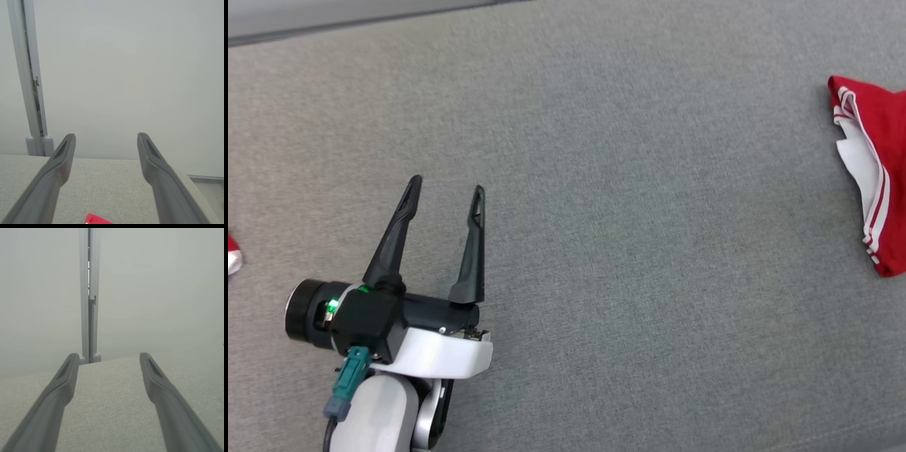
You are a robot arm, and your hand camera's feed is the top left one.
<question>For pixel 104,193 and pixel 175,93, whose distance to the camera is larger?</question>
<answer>pixel 175,93</answer>
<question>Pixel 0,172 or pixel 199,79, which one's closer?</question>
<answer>pixel 0,172</answer>
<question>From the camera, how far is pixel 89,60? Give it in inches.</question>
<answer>approximately 18.1 inches</answer>
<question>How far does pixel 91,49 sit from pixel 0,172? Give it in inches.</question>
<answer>approximately 15.2 inches</answer>
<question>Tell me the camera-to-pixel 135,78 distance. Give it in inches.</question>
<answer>approximately 18.7 inches</answer>
